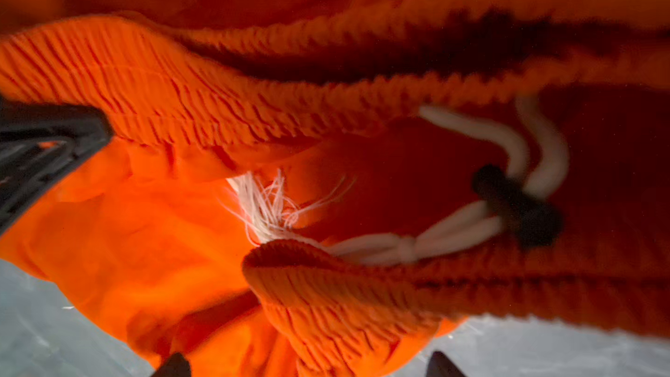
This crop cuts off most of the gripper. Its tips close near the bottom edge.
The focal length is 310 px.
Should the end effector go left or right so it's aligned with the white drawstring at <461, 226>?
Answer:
Right.
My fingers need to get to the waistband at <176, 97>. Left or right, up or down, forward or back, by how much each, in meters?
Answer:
Left 0.043m, up 0.065m, forward 0.050m.
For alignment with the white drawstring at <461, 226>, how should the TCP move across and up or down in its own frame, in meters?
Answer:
Right 0.044m, up 0.040m.
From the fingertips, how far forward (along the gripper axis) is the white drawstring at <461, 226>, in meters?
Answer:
~0.010m.
